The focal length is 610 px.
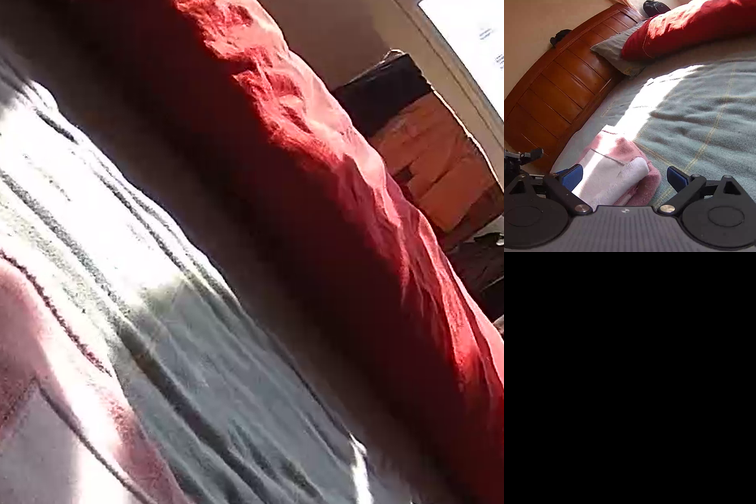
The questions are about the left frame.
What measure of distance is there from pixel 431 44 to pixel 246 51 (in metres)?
1.799

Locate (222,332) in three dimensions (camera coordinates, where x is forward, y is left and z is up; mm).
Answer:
(486, 24, -65)

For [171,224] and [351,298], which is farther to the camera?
[351,298]

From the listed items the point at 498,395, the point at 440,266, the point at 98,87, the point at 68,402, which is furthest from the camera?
the point at 440,266

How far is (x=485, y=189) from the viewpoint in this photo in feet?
5.940

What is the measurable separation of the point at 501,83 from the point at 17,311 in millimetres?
2518

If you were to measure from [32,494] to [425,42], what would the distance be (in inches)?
94.04

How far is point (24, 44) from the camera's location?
1.753 feet

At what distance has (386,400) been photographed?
29.17 inches

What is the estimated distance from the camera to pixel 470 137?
1.752 metres

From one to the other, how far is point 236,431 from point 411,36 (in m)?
2.177

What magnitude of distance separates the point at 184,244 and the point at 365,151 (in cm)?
54.1

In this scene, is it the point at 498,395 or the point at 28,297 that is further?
the point at 498,395

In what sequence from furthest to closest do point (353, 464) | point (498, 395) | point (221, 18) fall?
point (498, 395) → point (221, 18) → point (353, 464)

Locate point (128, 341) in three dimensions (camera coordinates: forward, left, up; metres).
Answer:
(0.365, 0.076, -0.054)

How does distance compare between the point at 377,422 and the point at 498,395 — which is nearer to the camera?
the point at 377,422

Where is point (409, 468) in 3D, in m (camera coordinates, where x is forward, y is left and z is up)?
(0.673, -0.193, -0.252)

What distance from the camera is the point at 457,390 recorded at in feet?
2.432

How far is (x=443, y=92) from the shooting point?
2.293m

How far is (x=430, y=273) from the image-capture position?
2.767 ft

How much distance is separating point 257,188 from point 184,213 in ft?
0.399

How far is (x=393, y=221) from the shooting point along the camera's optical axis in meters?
0.816

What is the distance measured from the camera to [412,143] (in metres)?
1.775
